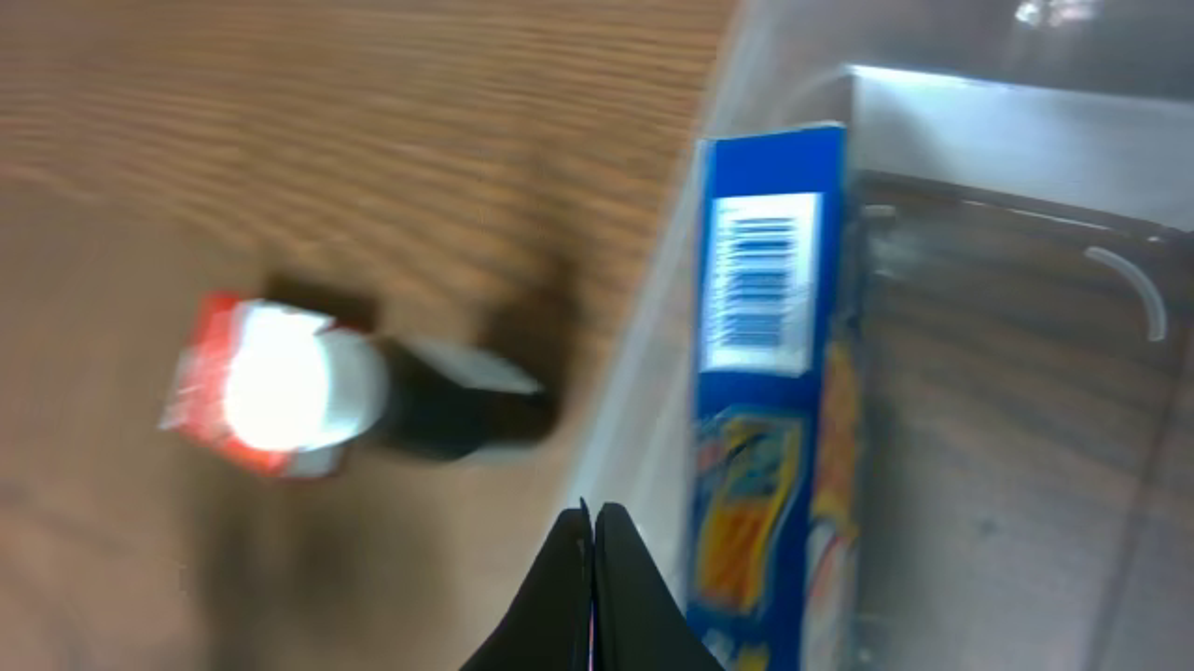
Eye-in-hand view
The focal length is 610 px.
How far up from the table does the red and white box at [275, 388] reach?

The red and white box at [275, 388] stands 11.2 cm high.

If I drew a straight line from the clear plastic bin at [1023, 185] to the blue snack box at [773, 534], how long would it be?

As the crow flies, the clear plastic bin at [1023, 185] to the blue snack box at [773, 534] is 14.4 cm.

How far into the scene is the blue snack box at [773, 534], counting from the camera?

The estimated depth of the blue snack box at [773, 534] from the camera is 13.4 cm.

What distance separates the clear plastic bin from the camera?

The distance from the camera to the clear plastic bin is 19.0 cm.

